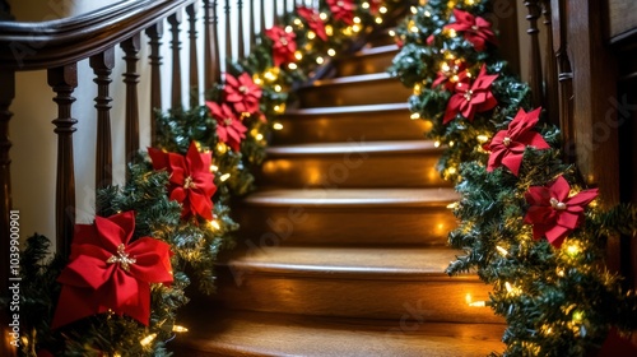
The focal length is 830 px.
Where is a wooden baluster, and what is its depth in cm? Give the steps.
Pixel: (65, 153)
Edge pixels: (63, 66), (65, 258)
Size in pixels = sqrt((65 - 63)^2 + (258 - 66)^2) = 192 px
Actual size: about 41.4 cm
Depth = focal length * actual size / size in pixels = 830 * 41.4 / 192 = 179.0 cm
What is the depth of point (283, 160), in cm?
267.1
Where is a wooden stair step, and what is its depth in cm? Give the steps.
Pixel: (352, 284)
Edge pixels: (219, 277), (487, 290)
Size in pixels = sqrt((487 - 219)^2 + (290 - 277)^2) = 268 px
Actual size: about 68.8 cm
Depth = focal length * actual size / size in pixels = 830 * 68.8 / 268 = 213.1 cm
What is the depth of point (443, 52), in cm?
239.3
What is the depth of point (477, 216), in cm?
189.9
